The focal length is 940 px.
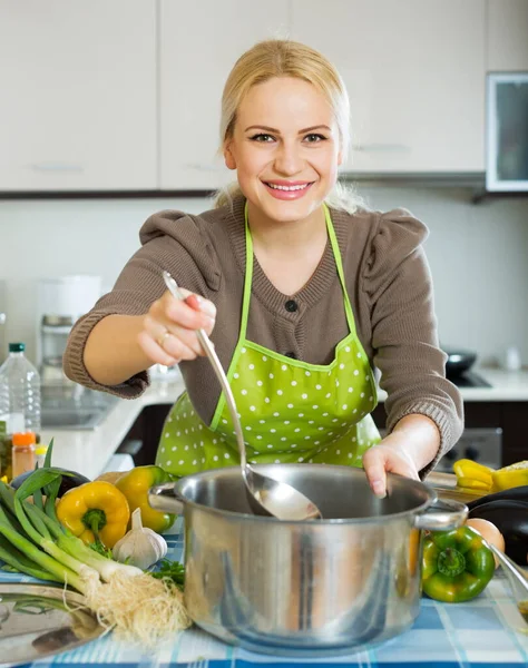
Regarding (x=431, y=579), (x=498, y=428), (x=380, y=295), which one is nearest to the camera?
(x=431, y=579)

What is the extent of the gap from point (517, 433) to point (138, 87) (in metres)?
1.63

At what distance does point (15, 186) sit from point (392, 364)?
1.98 m

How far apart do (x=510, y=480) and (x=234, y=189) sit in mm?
703

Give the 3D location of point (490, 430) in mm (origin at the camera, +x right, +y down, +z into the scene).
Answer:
(702, 299, 2924)

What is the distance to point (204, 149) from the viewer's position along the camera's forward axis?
3.07m

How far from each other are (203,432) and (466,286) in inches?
77.5

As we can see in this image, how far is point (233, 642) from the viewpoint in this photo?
90cm

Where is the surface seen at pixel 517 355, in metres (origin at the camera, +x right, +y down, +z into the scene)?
(0.90, 0.08, 3.36)

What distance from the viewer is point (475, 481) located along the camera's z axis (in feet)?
4.64

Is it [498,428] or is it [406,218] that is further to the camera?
[498,428]

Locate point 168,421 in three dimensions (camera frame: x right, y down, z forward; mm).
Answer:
(-182, 167, 1799)

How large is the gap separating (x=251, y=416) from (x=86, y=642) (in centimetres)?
68

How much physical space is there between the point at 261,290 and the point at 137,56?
5.71 feet

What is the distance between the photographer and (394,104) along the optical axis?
119 inches

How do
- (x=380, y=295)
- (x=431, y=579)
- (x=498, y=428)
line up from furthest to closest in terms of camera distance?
(x=498, y=428), (x=380, y=295), (x=431, y=579)

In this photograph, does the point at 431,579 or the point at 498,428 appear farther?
the point at 498,428

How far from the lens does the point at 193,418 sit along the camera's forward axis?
68.5 inches

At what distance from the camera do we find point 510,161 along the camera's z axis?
10.1 feet

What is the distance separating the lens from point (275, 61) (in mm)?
1415

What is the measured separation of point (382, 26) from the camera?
3021 millimetres

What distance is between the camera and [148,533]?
114 cm
